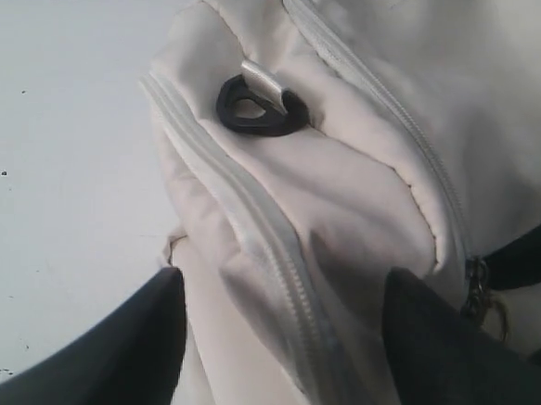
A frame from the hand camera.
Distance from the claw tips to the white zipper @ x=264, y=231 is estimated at 0.9 in.
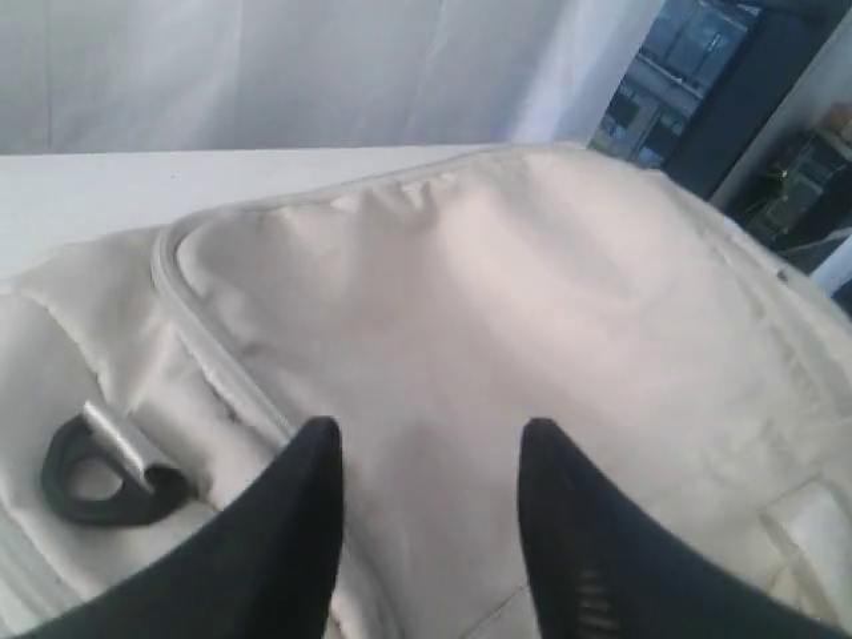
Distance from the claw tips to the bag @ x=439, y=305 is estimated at 9.4 in.
